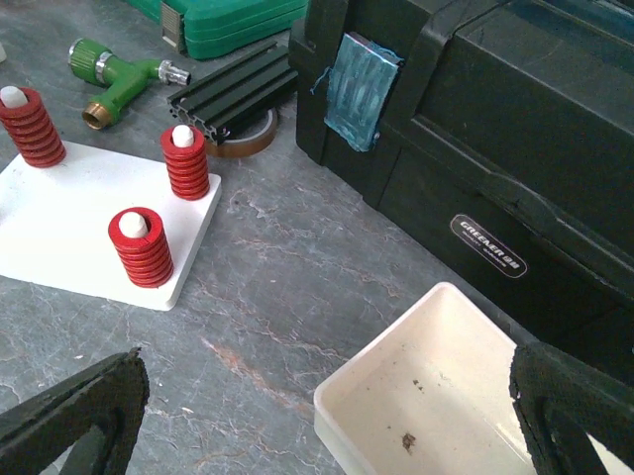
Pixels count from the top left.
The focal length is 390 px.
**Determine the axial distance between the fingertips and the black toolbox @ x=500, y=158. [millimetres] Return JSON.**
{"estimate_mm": 153}

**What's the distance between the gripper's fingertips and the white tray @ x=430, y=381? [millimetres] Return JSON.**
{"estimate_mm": 196}

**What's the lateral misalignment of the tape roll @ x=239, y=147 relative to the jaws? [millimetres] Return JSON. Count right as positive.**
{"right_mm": -74}

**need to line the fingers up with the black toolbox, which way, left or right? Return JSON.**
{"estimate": "right"}

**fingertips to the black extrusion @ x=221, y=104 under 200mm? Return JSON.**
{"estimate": false}

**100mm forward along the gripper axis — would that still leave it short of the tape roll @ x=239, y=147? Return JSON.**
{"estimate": true}

